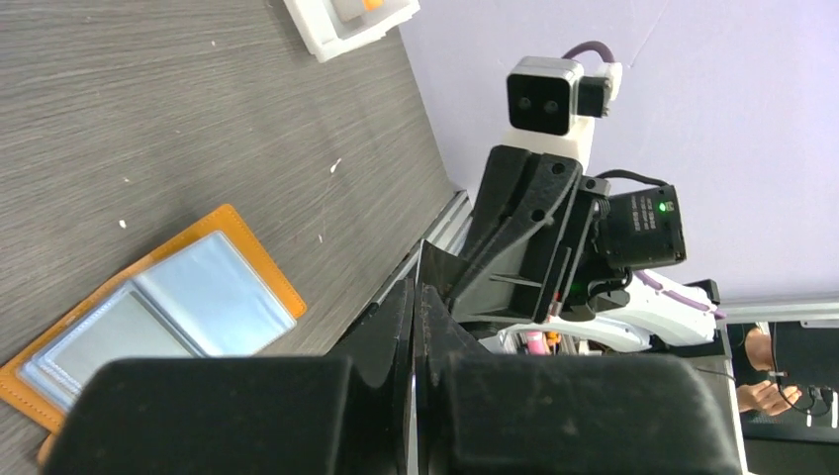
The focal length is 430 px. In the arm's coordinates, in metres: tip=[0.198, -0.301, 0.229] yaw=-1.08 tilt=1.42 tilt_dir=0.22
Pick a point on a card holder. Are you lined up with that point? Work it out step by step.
Card holder: pixel (30, 366)
Where the gripper would land if lowered straight down: (108, 337)
Offset right in the picture ≈ -0.029 m
Offset up in the picture ≈ -0.018 m
Picture right, in the arm's axes = (cos(yaw), sin(yaw)) = (cos(-1.08), sin(-1.08)) = (0.471, -0.882)
Picture up, in the arm's axes = (-sin(yaw), cos(yaw)) = (0.882, 0.471)
Move = offset right · picture right + offset up · picture up = -0.029 · (0.471, -0.882) + (-0.018) · (0.882, 0.471) = (-0.030, 0.017) m
Goal = tip + move = (0.198, -0.301) + (-0.030, 0.017) = (0.168, -0.284) m
Distance to move = √((-0.030)² + 0.017²) = 0.034 m
Lined up (within 0.02 m)? 0.034 ≥ 0.02, so no
